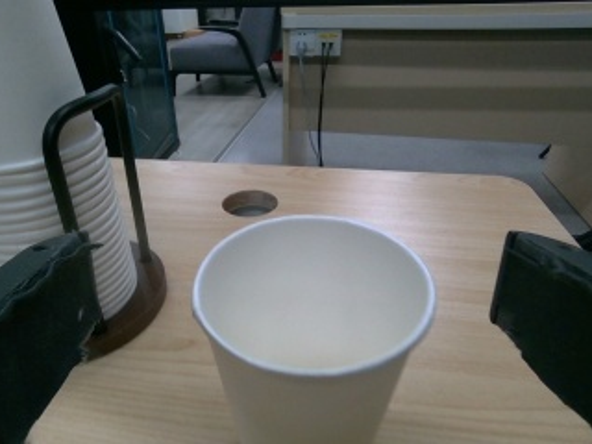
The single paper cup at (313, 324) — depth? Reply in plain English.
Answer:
The single paper cup at (313, 324) lies at roughly 178 millimeters from the camera.
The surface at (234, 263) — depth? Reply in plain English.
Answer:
The surface at (234, 263) lies at roughly 146 millimeters from the camera.
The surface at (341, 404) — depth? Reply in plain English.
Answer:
The surface at (341, 404) lies at roughly 112 millimeters from the camera.
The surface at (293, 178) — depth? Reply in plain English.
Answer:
The surface at (293, 178) lies at roughly 402 millimeters from the camera.
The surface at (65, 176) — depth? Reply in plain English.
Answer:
The surface at (65, 176) lies at roughly 172 millimeters from the camera.
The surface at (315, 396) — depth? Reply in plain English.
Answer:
The surface at (315, 396) lies at roughly 107 millimeters from the camera.
